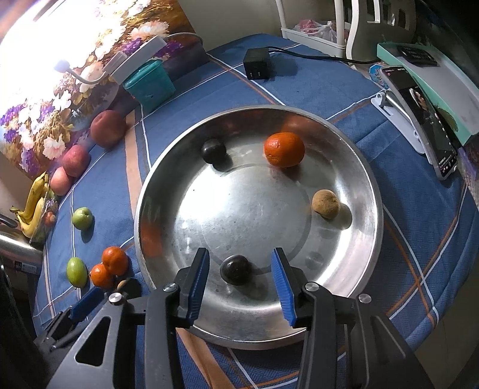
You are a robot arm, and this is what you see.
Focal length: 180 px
Test: the dark fruit at x=236, y=269 width greater than 60 mm? nope
please estimate depth for the black adapter at x=257, y=64
Reply in plain English. Roughly 219 mm from the viewpoint.
i need the depth for the brown fruit at x=325, y=203
Reply in plain English. 138 mm from the camera.
Which object lies further away from the lens, the metal bowl at x=371, y=191 or the tangerine at x=283, y=149? Reply in plain English. The farther one is the tangerine.
